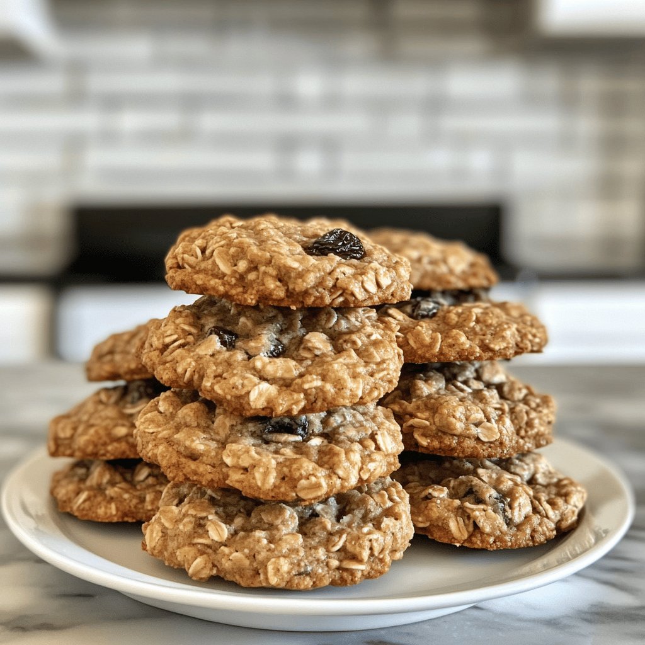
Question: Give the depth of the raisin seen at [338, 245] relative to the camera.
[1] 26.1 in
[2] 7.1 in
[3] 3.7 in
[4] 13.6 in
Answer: [4]

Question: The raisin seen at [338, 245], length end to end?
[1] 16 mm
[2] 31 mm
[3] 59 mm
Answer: [1]

